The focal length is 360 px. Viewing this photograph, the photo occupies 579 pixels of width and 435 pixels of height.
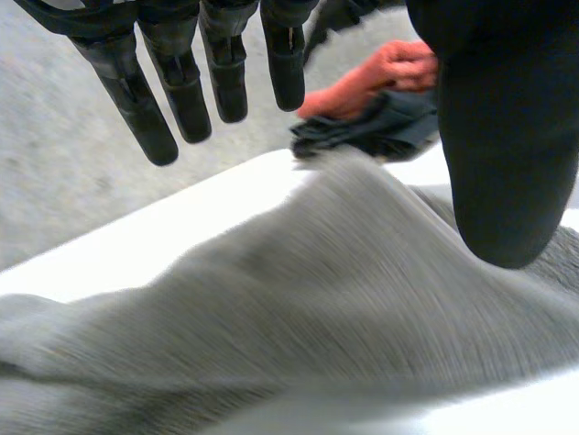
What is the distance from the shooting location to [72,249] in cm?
56.5

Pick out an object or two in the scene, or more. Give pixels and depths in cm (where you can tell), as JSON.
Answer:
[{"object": "orange cloth", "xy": [382, 76], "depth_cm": 49.3}, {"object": "grey cloth", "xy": [318, 310]}]

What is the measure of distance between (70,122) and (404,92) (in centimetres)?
55.3

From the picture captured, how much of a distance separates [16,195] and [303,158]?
0.482 m

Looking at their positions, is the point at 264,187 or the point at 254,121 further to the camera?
the point at 254,121

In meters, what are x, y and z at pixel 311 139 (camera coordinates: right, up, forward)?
(0.036, 0.127, 0.584)

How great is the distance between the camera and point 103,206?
665 mm

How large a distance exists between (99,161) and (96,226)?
118mm

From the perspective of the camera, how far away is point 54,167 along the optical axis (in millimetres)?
606

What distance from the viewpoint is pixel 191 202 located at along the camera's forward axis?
2.100 ft

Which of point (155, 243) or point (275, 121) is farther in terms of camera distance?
point (275, 121)

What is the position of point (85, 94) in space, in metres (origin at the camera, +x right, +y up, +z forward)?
(-0.362, 0.219, 0.637)

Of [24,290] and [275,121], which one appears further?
[275,121]

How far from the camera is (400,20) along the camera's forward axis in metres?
1.520

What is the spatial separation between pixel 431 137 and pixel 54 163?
605 millimetres

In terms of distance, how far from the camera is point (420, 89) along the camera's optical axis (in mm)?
520

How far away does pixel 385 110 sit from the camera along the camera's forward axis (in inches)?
19.29

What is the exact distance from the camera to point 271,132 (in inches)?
38.57
